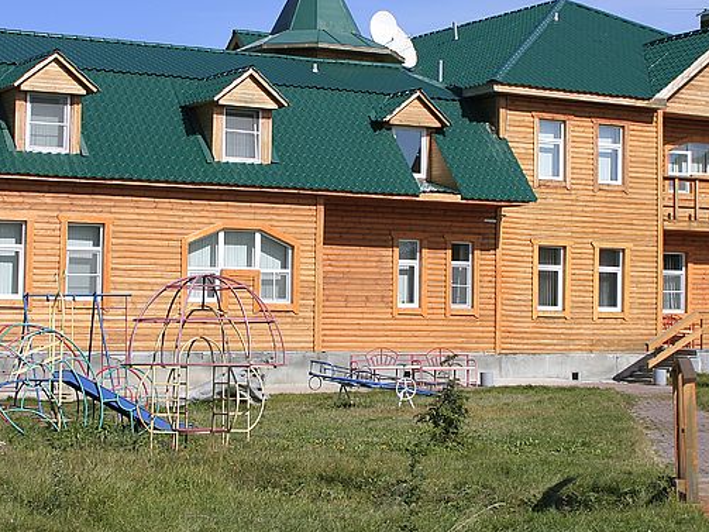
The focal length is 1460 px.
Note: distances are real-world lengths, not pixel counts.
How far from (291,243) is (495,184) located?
5.10 meters

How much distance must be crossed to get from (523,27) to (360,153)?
756 cm

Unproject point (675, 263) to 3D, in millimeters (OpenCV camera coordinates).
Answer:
(8502, -78, 38766)

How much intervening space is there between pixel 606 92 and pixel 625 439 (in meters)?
16.2

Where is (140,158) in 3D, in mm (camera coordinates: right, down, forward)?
(-4378, -2188, 29757)

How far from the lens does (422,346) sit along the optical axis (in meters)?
33.6

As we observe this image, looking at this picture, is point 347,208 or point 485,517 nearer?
point 485,517

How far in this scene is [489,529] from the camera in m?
12.7

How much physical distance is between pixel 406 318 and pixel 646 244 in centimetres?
699

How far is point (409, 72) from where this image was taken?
37768 millimetres

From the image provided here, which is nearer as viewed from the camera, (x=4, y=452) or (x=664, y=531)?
(x=664, y=531)

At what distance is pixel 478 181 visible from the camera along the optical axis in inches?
1305

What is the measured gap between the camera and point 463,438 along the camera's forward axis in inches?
775

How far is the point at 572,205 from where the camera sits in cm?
3546

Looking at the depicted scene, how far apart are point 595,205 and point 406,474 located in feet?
67.7

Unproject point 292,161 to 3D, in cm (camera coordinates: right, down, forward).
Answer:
(-134, -226, 3157)

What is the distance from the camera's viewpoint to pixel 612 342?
3609 centimetres

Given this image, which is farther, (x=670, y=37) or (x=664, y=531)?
(x=670, y=37)

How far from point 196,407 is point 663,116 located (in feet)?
54.3

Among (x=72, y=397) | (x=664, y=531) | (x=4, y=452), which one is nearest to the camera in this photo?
(x=664, y=531)

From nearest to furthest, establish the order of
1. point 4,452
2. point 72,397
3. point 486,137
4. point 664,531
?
point 664,531 < point 4,452 < point 72,397 < point 486,137

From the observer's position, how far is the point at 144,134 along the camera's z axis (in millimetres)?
30208

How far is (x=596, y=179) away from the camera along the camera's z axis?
117 feet
